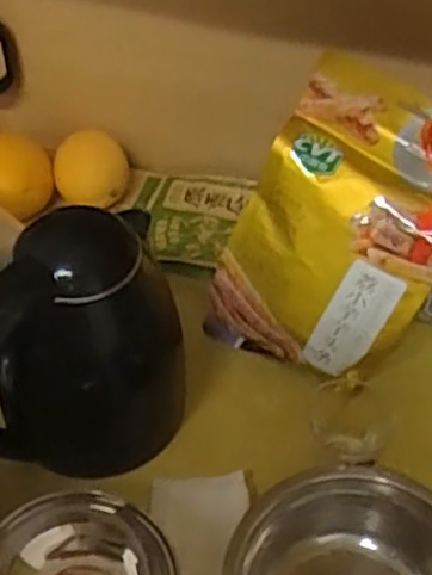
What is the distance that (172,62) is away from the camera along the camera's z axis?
867mm

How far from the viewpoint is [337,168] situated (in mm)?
656

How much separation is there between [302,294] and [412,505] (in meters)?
0.193

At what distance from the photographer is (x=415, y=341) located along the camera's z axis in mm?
787

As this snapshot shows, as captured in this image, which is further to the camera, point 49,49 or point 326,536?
point 49,49

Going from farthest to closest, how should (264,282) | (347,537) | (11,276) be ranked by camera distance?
(264,282)
(347,537)
(11,276)

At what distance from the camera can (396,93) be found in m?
0.642

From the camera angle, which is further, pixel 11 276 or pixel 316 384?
pixel 316 384

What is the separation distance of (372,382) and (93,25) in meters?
0.468

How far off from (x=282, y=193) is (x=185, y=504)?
0.880 ft

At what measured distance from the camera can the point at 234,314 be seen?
73.2 centimetres

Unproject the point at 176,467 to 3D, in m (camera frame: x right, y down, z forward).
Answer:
(-0.035, 0.159, 0.711)

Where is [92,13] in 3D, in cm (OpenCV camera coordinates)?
(-12.8, -28.3, 84.9)

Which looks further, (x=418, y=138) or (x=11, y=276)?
(x=418, y=138)

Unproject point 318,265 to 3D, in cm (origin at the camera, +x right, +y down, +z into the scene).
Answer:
(8.5, -1.8, 67.5)

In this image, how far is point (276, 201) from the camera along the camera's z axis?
2.191ft

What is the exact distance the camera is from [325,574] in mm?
638

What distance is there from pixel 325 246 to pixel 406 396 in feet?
0.574

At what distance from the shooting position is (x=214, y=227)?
87.8cm

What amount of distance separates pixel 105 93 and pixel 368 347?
1.412ft

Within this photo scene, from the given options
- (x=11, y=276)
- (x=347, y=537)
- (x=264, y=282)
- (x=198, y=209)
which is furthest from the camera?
(x=198, y=209)

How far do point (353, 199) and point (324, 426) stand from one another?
203 mm

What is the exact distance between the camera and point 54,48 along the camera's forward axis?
2.926 ft
